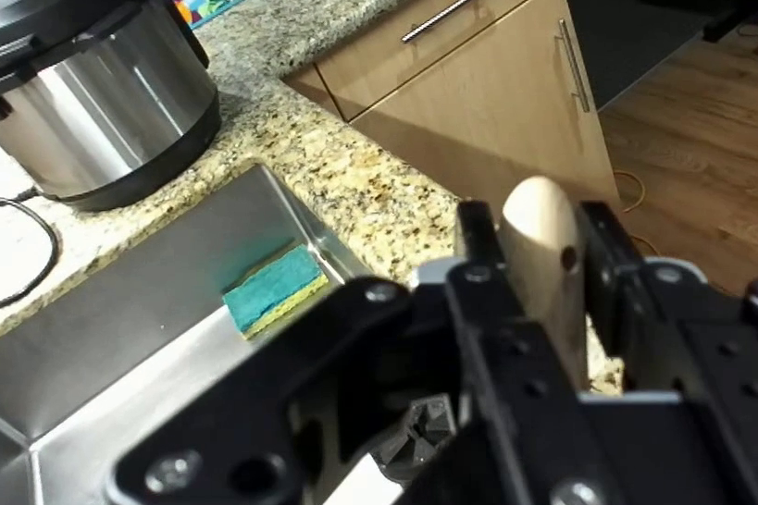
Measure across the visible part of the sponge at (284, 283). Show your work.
True size: about 11.3 cm
Endpoints: (232, 319), (316, 262)
Size in pixels = sqrt((316 - 232)^2 + (319 - 262)^2) = 102 px
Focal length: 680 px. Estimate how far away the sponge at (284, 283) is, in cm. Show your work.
Depth = focal length * true size / size in pixels = 680 * 11.3 / 102 = 75.3 cm
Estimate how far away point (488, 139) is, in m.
1.228
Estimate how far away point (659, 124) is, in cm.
182.8
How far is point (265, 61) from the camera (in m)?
0.958
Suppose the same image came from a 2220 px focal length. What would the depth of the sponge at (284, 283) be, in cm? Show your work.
Depth = focal length * true size / size in pixels = 2220 * 11.3 / 102 = 245.9 cm
